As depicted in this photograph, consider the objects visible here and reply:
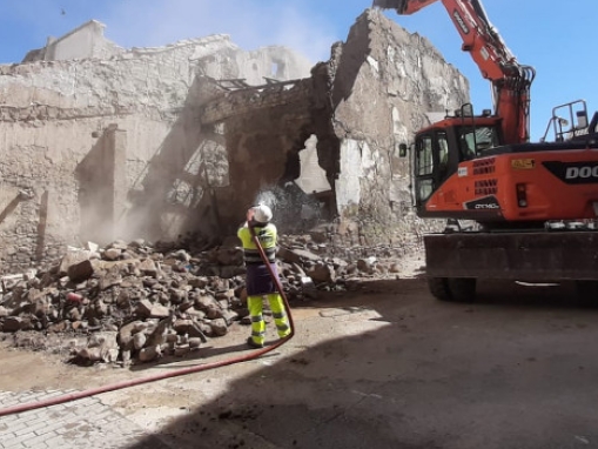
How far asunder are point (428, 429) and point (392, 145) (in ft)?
34.2

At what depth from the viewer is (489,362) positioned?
15.9 ft

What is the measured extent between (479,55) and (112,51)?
18.0m

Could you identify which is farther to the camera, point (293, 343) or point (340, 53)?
point (340, 53)

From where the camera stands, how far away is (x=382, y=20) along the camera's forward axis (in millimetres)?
13319

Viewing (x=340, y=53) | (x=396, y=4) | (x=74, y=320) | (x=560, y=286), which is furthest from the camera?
(x=340, y=53)

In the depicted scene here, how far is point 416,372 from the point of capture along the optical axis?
15.4ft

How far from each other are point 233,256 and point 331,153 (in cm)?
411

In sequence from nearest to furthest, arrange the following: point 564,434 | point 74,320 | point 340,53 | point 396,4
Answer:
point 564,434 < point 74,320 < point 396,4 < point 340,53

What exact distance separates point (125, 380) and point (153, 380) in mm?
322

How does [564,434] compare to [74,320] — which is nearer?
[564,434]

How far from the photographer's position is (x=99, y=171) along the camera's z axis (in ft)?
37.9

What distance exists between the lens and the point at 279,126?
13.2 metres

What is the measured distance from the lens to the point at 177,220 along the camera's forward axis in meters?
12.6

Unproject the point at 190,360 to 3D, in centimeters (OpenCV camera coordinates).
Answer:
(-113, 135, 539)

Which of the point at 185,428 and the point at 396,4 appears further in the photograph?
the point at 396,4

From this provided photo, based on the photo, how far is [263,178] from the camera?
526 inches

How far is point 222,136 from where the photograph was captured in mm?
13423

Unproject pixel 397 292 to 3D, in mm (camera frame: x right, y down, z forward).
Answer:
(1559, 1027, 8700)

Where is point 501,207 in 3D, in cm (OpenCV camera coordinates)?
(247, -26, 662)

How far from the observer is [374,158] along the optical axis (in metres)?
12.7

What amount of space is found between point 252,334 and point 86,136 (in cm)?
777

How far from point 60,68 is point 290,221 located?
256 inches
